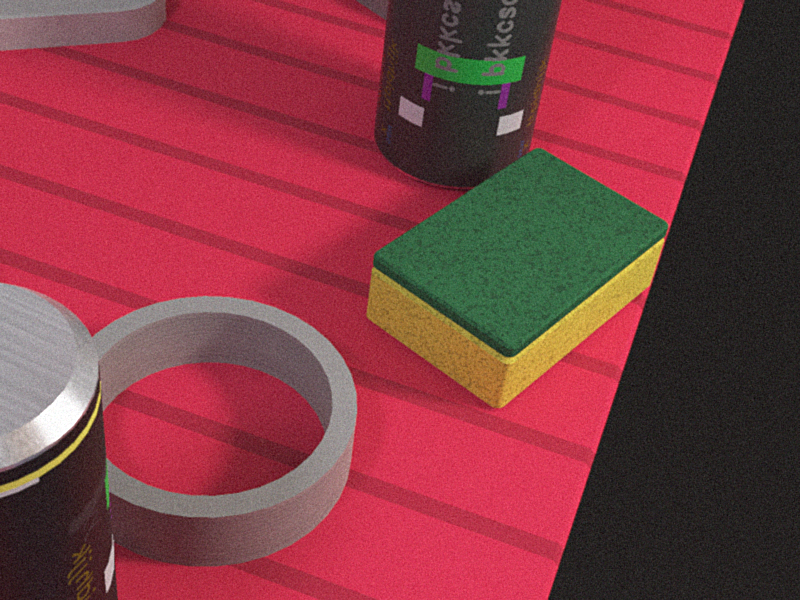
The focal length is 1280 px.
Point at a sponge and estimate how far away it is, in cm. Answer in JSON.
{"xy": [514, 274], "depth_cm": 44.1}
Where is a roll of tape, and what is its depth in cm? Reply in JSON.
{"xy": [250, 346], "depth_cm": 43.3}
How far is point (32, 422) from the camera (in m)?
0.24
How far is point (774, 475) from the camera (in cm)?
158.9
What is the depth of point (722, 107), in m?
2.18
